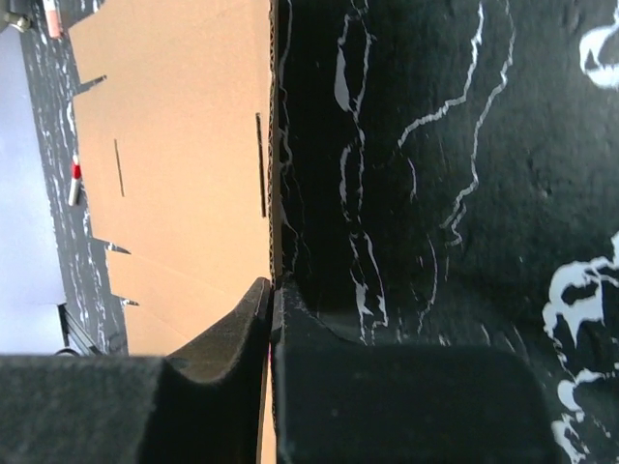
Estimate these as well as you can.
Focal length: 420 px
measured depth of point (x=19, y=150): 746 mm
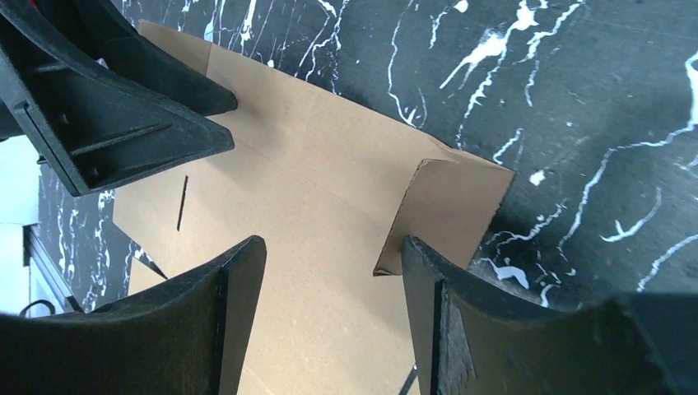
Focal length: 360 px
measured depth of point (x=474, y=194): 159 mm
